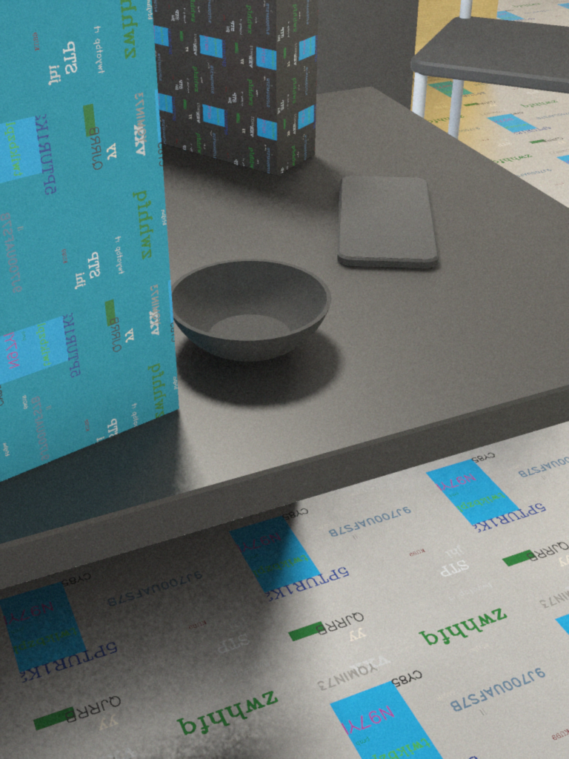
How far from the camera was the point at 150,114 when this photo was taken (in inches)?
19.39

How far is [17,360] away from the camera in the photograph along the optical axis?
1.676 ft

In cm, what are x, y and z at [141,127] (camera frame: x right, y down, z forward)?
(-7.0, -12.4, 49.3)

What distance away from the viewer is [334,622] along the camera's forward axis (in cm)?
145.0

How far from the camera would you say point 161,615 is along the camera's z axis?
1.460 meters

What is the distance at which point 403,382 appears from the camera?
0.622m

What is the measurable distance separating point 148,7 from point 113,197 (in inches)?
3.62

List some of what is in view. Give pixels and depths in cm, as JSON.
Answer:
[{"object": "bowl", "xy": [250, 307], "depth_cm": 68.3}]

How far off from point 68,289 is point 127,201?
0.175 ft

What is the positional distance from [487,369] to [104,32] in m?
0.314

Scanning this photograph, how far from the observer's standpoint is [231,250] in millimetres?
769

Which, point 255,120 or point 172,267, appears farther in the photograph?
point 255,120

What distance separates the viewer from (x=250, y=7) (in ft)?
2.697

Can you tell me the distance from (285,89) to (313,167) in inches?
3.12

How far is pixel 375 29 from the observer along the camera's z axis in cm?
282.2

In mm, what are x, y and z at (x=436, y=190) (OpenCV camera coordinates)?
(131, -163, 864)

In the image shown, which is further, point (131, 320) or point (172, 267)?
point (172, 267)
